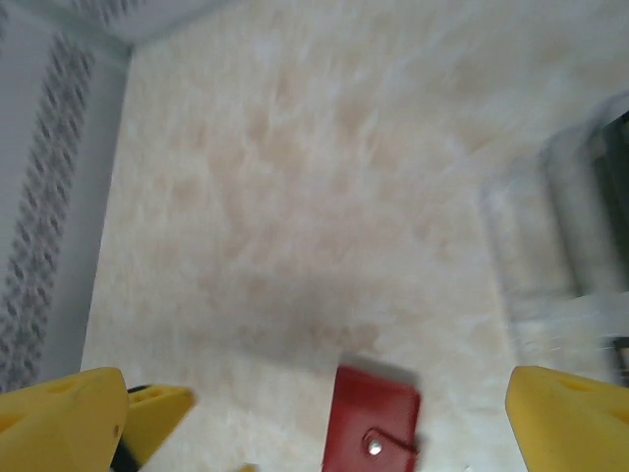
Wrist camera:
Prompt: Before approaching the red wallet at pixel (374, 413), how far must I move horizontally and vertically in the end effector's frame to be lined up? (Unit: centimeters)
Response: 4.9 cm to the right / 19.1 cm down.

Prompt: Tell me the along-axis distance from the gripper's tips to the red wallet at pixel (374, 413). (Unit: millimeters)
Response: 152 mm.

